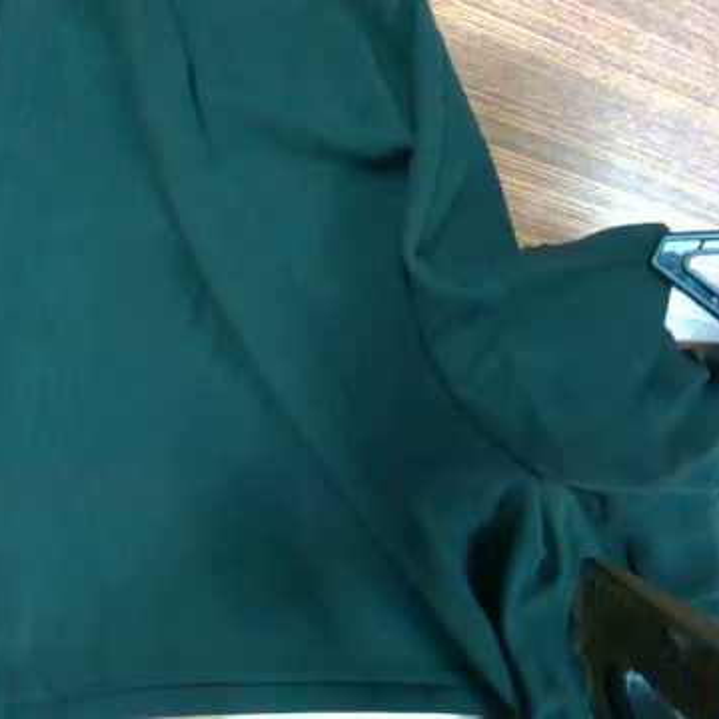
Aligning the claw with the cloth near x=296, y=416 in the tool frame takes 1.0 cm right and 8.7 cm down.
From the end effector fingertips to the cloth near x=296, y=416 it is 21.2 cm.
